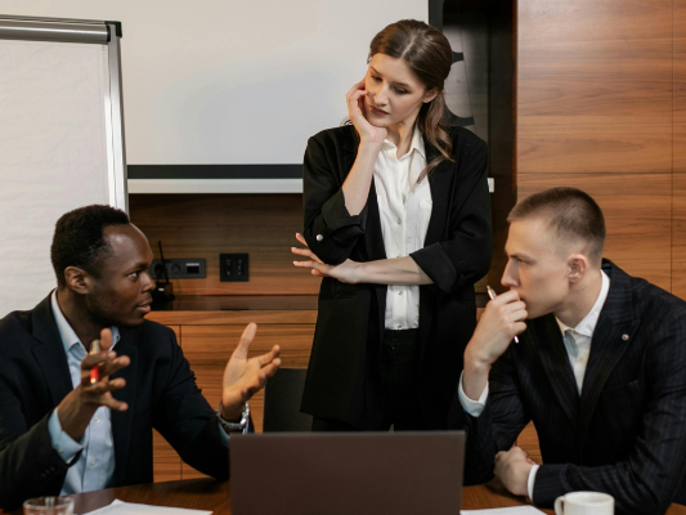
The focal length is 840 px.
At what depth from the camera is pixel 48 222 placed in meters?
2.53

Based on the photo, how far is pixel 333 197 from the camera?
6.59 ft

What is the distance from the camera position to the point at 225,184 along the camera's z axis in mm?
3174

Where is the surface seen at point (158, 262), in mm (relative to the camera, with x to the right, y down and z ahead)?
(-762, 19, 3486)

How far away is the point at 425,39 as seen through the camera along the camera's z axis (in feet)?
6.54

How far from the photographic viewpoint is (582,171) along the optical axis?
10.2ft

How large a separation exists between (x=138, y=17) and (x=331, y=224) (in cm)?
162

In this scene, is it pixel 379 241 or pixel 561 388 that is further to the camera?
pixel 379 241

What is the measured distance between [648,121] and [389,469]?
243 cm

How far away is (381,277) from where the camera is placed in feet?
6.55

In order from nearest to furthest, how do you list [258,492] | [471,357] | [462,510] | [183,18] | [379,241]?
[258,492], [462,510], [471,357], [379,241], [183,18]

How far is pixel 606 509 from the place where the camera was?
3.75 feet

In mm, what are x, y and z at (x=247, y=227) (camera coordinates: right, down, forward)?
(-402, -127, 3553)

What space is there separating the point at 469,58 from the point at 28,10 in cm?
175

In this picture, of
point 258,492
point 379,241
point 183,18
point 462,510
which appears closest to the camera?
point 258,492

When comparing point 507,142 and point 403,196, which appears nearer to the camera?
point 403,196

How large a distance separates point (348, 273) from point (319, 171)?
29 cm

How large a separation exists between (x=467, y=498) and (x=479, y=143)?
3.45 ft

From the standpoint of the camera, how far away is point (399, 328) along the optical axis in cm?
203

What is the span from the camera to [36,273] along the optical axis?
8.35 ft

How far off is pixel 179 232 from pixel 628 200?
1785 mm

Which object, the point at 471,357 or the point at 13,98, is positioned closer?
the point at 471,357

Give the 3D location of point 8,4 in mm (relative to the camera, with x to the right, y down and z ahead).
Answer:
(-1238, -935, 3111)
